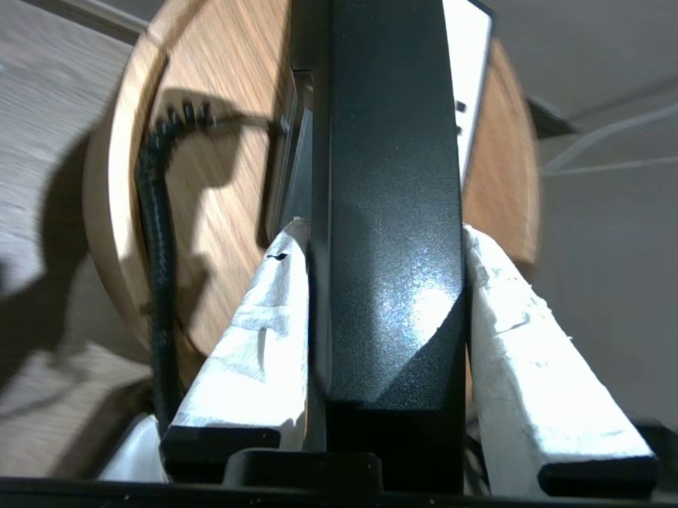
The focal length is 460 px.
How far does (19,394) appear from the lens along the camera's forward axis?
0.75 metres

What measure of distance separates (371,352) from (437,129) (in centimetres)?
5.2

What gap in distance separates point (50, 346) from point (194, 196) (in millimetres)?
649

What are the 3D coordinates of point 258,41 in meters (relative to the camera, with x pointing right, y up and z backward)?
(-0.054, 0.143, -0.310)

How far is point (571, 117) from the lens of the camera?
79.3 centimetres

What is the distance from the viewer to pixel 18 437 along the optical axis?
752 millimetres

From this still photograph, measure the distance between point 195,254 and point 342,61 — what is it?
8.61 inches

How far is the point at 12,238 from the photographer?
2.401 feet

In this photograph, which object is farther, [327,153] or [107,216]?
[107,216]

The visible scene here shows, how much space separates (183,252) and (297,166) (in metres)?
0.09

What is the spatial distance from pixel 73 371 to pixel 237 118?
693 millimetres

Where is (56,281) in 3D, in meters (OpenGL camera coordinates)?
(-0.477, -0.047, -0.770)

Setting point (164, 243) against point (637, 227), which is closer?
point (164, 243)

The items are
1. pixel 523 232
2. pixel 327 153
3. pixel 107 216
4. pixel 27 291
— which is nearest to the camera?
pixel 327 153

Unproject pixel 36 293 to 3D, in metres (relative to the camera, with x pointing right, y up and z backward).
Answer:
(-0.501, -0.066, -0.754)

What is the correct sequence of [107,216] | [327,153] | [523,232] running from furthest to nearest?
[523,232]
[107,216]
[327,153]

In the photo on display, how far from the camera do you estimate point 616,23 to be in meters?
0.54

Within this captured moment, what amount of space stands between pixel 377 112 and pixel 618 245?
85.0 cm

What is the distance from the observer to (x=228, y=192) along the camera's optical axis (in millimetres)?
305

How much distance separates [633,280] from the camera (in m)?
0.78

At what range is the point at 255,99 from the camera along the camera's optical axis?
1.018 feet

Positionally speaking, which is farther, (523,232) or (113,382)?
(113,382)

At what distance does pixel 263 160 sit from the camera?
31.6 centimetres
